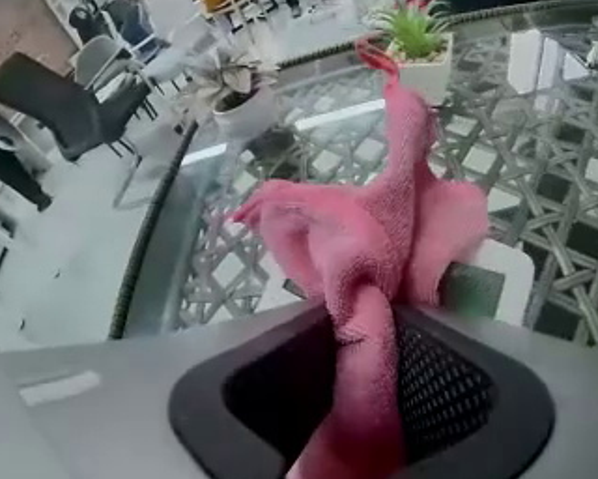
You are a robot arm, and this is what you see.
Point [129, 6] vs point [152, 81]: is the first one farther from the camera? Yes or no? yes
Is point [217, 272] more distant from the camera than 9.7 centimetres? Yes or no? yes
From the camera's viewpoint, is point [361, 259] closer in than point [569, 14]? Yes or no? yes
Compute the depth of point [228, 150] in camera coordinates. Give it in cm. Point [228, 150] sits 29.6 centimetres from the camera.
